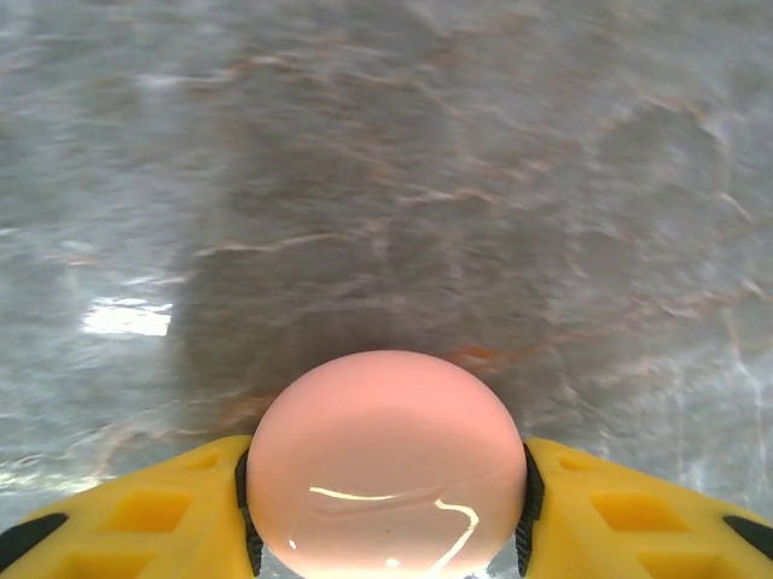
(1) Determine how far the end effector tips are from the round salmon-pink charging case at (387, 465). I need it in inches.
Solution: I estimate 0.9 inches.
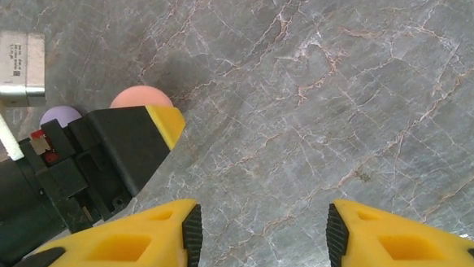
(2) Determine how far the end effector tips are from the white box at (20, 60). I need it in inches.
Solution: I estimate 7.0 inches.
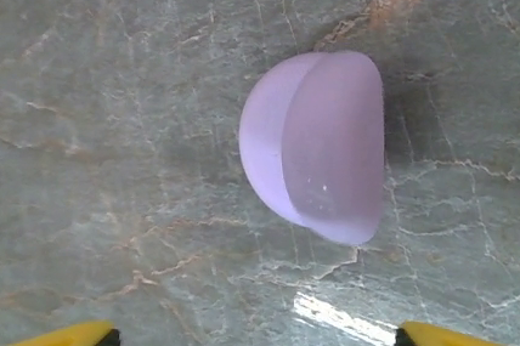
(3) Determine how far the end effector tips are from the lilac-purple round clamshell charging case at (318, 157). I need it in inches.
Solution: I estimate 1.6 inches.
